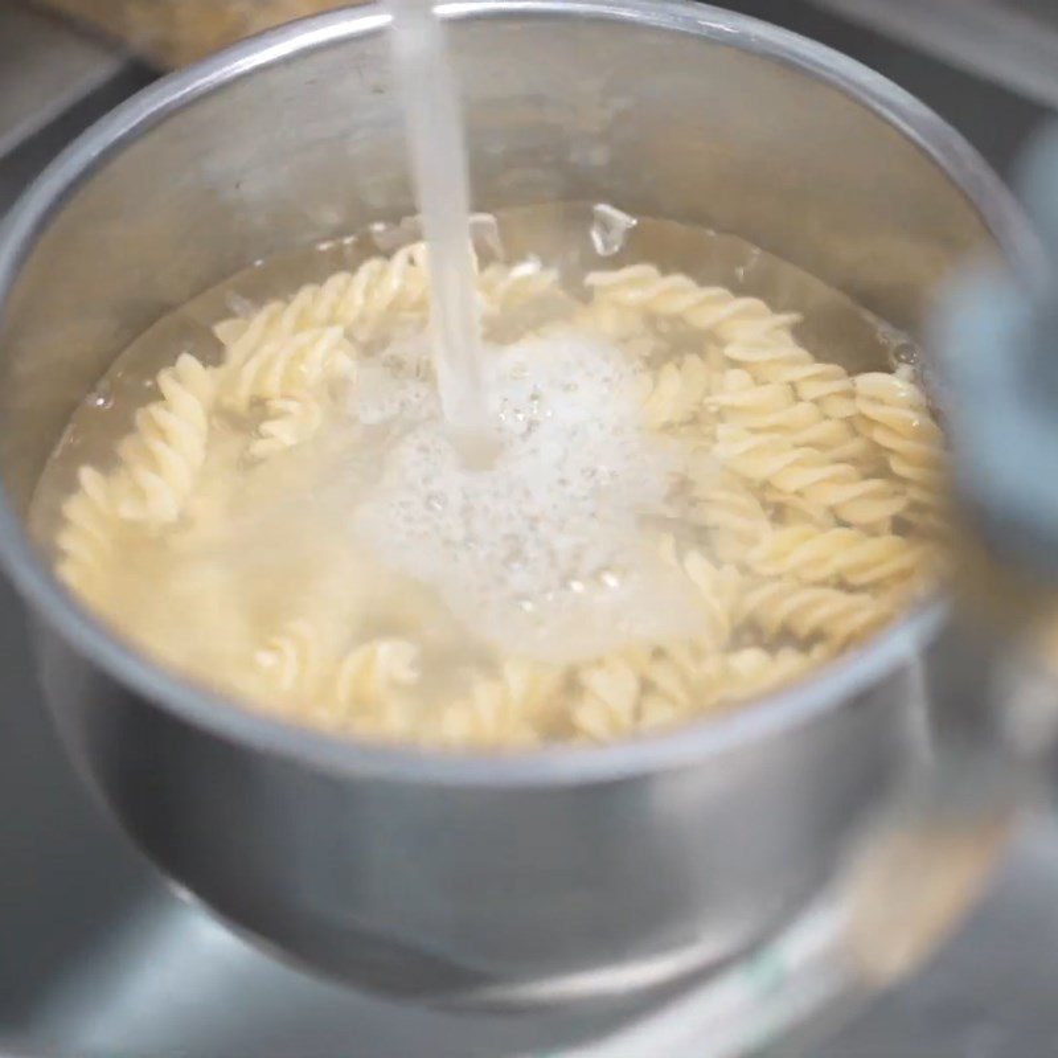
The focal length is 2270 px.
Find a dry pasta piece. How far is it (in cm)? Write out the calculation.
Pixel: (810, 476)
Opposite edges: (717, 439), (901, 511)
Span in pixels = sqrt((901 - 717)**2 + (511 - 439)**2) = 198 px
Physical span ~ 3.5 cm
Depth = focal length * physical span / span in pixels = 2270 * 3.5 / 198 = 40.1 cm
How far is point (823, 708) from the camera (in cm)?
31.3
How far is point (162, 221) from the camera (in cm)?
41.5
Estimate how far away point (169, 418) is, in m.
0.411
